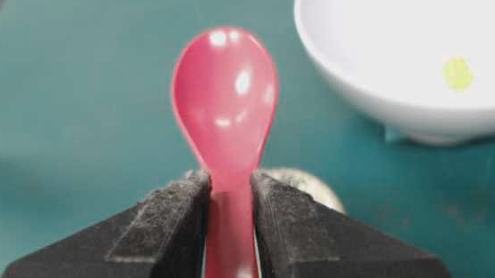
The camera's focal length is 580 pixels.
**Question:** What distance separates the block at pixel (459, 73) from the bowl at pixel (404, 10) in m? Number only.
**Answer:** 0.054

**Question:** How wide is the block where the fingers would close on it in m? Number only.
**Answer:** 0.015

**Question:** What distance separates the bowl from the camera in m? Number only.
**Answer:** 0.347

